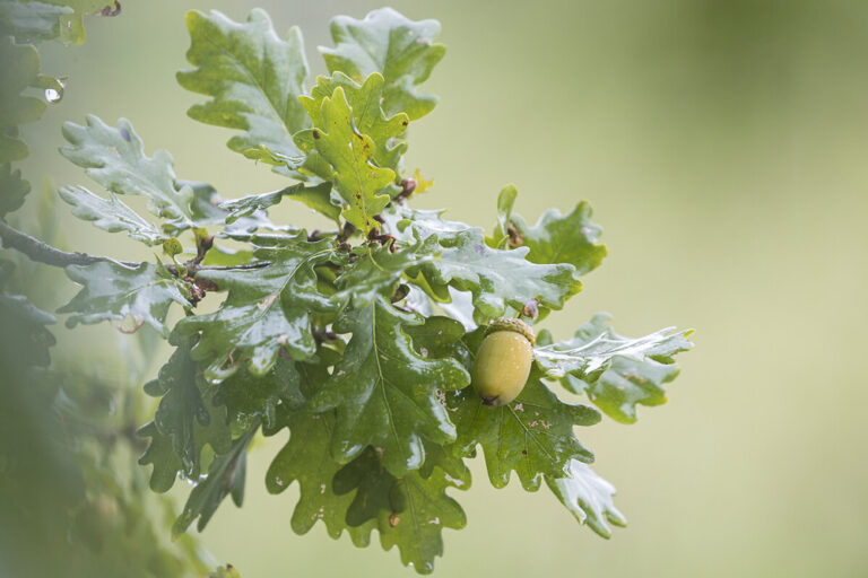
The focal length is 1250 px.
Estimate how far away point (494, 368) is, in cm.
38.2
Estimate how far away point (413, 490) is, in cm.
42.1
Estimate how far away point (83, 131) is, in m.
0.42
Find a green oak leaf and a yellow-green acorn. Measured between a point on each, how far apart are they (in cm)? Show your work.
Green oak leaf: at (482, 265), depth ≈ 38.0 cm
Yellow-green acorn: at (503, 361), depth ≈ 38.2 cm
Gap in the image plane ≈ 3.0 cm
Depth gap = 38.2 − 38.0 = 0.2 cm
Straight-line distance = √(gap in the image plane² + depth gap²) = √(3.0² + 0.2²) = 3.0 cm
